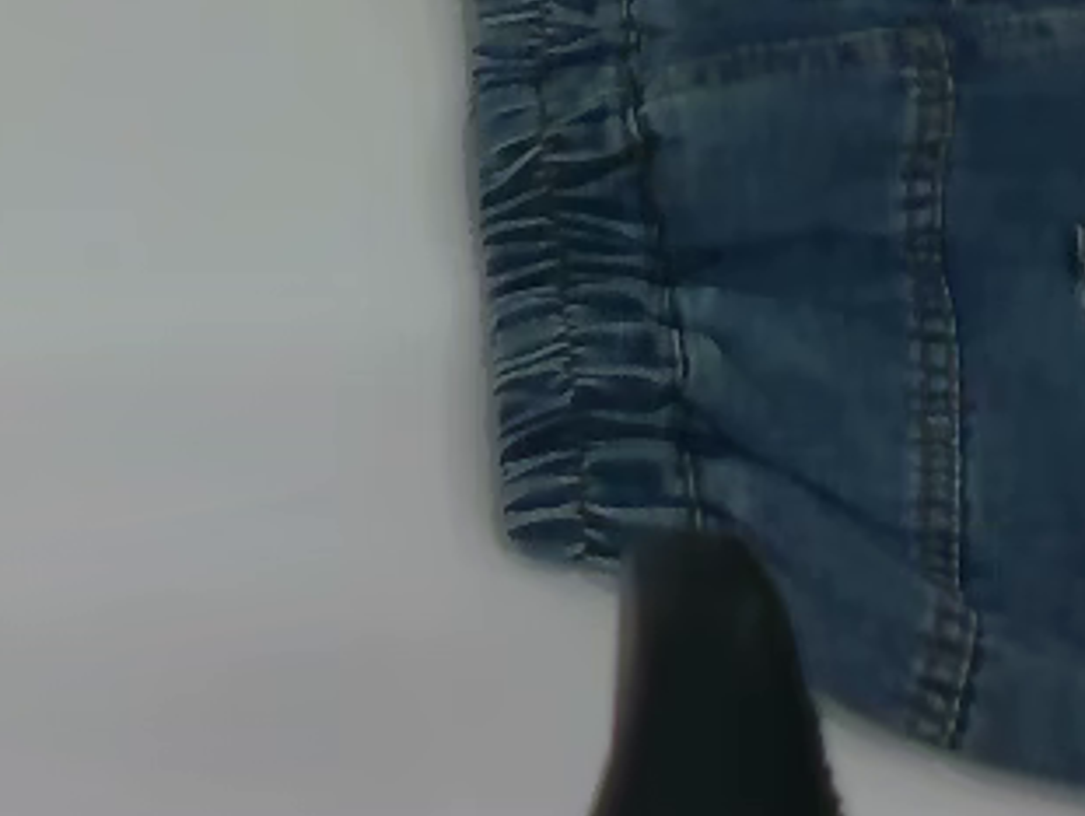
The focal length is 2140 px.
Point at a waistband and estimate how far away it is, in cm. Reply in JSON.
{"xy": [568, 155], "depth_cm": 50.7}
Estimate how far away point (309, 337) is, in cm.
50.1
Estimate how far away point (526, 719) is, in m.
0.446
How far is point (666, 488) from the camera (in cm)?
46.5
